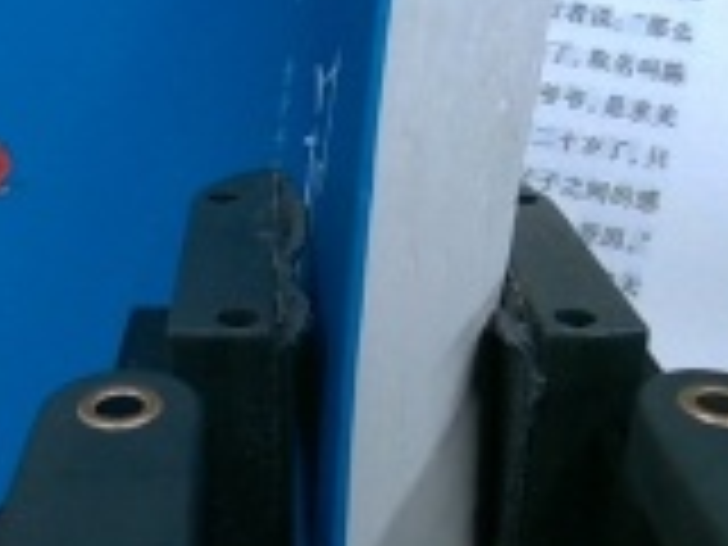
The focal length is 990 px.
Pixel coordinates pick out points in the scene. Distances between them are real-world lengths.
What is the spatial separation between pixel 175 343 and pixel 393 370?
0.02 m

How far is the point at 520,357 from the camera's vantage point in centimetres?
8.2

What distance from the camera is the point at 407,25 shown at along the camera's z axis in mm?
80

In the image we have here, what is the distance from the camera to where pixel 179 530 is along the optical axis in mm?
61

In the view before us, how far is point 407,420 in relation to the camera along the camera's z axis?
0.08m

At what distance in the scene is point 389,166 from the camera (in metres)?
0.08

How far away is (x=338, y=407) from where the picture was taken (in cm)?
8.1

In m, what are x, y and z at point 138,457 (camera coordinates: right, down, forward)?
(-0.016, 0.013, 0.068)

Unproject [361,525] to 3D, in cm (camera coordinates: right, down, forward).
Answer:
(0.0, 2.1, 8.1)

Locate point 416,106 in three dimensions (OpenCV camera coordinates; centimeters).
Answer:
(0.4, -1.3, 8.1)

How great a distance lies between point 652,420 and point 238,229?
0.04 meters

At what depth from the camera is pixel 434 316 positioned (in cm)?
8.5

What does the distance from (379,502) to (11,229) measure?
9.5 cm

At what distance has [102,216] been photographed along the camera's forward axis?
0.15m

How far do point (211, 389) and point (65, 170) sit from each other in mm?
87

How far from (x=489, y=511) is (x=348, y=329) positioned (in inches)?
0.87

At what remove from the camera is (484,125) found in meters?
0.08
